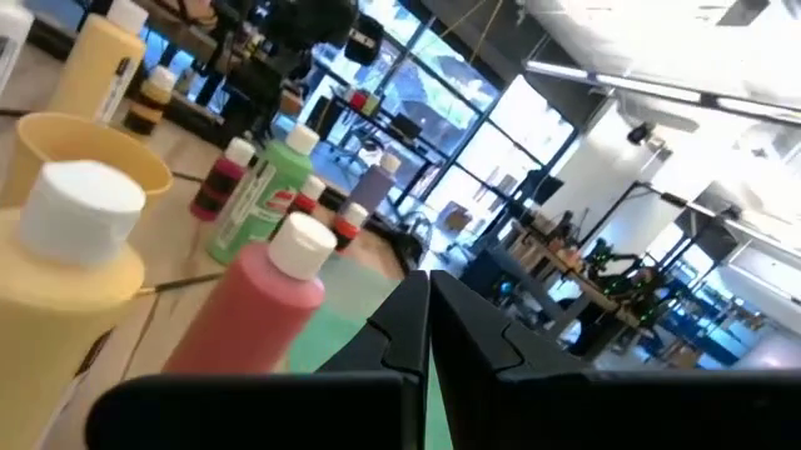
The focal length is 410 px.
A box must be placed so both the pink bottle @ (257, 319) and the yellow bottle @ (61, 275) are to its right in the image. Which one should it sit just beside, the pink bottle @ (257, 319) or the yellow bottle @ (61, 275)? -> The yellow bottle.
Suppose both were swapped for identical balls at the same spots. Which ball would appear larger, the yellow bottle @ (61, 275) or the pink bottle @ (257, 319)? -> The yellow bottle.
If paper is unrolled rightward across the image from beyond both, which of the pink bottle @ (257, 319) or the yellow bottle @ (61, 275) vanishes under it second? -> The pink bottle.
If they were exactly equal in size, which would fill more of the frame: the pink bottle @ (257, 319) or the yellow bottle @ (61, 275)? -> The yellow bottle.
